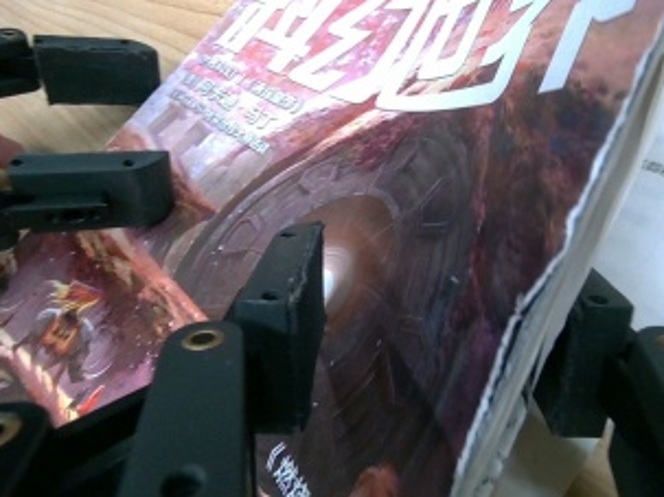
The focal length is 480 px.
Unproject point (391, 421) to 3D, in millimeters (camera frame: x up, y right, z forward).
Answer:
(-30, 10, 81)

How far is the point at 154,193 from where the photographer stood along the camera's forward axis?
0.492 ft

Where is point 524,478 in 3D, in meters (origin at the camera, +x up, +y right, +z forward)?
(-0.048, 0.040, 0.096)

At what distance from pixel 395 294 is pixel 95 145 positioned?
0.17m

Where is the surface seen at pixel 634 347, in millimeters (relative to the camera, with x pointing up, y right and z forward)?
(-14, 43, 64)

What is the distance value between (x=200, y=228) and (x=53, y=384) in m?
0.06

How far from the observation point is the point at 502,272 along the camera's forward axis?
7.2 cm

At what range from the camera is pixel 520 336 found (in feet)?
0.22

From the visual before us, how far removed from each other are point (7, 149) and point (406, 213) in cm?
18.3

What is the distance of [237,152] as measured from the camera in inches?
6.36

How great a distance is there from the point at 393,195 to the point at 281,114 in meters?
0.07

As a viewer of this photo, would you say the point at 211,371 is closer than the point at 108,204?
Yes

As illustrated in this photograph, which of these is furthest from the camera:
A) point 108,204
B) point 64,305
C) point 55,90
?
point 55,90

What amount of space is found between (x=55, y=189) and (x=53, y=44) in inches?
2.79

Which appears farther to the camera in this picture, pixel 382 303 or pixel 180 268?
pixel 180 268

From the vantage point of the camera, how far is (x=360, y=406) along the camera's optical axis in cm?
8.7

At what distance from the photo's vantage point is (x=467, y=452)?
69 millimetres

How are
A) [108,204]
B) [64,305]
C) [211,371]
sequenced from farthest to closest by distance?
[64,305]
[108,204]
[211,371]

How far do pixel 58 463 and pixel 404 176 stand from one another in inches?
3.01

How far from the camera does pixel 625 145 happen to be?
0.06m

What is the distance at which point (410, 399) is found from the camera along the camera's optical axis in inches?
3.16

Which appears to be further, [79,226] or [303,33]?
[303,33]

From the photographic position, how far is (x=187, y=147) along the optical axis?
17.2 centimetres
